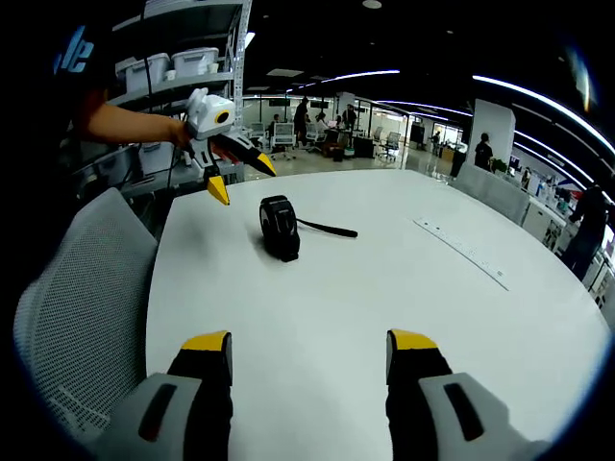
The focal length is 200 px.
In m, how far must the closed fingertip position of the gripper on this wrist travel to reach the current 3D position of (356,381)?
0.101

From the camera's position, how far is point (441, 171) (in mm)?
4162

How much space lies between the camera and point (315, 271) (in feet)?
1.000

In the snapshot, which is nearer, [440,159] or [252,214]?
[252,214]

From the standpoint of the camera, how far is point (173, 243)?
343 millimetres

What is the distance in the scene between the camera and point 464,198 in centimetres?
71.3

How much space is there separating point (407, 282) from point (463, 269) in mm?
152

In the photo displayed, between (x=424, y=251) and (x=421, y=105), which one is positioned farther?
(x=421, y=105)

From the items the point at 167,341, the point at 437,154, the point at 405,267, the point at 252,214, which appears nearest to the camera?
the point at 167,341

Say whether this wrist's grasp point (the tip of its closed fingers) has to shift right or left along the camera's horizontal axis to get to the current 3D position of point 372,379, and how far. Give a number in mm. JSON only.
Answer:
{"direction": "right", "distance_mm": 59}

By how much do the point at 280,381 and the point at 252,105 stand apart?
656.6 cm

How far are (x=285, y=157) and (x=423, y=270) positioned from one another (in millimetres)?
4412

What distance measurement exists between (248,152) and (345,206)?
0.289 meters

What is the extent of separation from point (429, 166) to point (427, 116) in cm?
201.3

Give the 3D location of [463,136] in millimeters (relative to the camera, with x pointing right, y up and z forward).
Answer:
(3996, 2657, 3683)

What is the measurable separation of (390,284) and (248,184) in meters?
0.531

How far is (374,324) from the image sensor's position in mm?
225

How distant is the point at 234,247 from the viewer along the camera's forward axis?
34.6 centimetres

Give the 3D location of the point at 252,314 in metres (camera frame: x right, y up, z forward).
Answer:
(-0.072, -0.094, 0.231)

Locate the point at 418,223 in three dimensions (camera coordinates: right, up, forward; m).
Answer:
(0.270, 0.038, 0.458)

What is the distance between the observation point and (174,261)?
0.299 meters

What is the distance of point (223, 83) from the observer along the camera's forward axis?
92.2 cm

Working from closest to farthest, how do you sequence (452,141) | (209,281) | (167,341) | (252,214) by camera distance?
(167,341) < (209,281) < (252,214) < (452,141)

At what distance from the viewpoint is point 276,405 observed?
0.139 meters

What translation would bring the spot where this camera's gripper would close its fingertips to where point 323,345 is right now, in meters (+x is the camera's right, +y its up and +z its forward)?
(0.010, -0.056, 0.076)

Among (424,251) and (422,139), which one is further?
(422,139)

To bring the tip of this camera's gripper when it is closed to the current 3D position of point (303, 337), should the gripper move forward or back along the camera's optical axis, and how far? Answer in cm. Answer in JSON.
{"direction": "forward", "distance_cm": 8.4}
